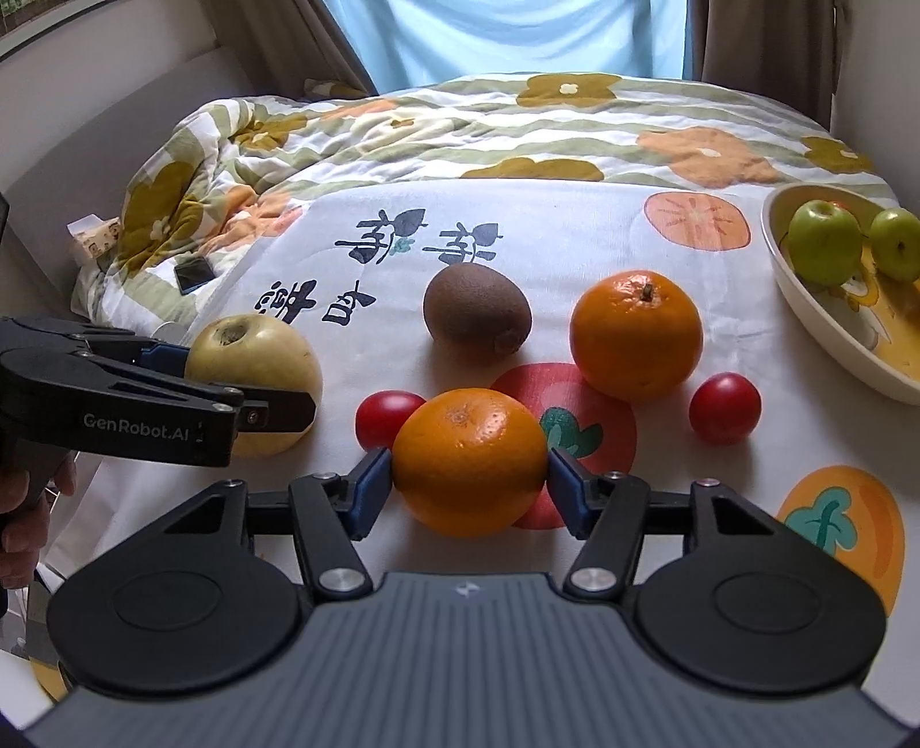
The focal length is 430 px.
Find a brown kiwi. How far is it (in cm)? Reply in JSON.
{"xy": [476, 312], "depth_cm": 20.1}
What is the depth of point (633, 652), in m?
0.04
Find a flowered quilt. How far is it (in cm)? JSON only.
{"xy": [575, 126], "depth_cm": 80.1}
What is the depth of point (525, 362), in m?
0.21
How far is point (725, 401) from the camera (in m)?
0.15
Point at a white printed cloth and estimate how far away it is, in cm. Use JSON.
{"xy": [547, 241], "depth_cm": 27.4}
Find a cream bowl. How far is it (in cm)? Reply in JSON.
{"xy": [805, 309], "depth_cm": 16.7}
